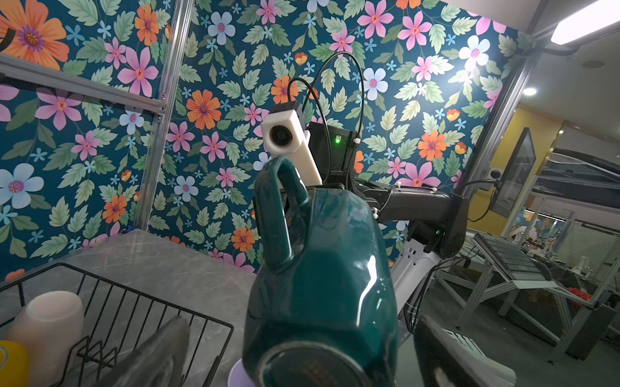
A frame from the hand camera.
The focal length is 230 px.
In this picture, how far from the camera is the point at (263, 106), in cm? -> 75 cm
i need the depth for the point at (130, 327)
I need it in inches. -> 18 in
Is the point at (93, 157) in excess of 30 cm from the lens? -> yes
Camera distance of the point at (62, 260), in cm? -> 54 cm
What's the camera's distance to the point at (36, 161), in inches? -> 18 in
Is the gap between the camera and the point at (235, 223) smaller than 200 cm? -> yes
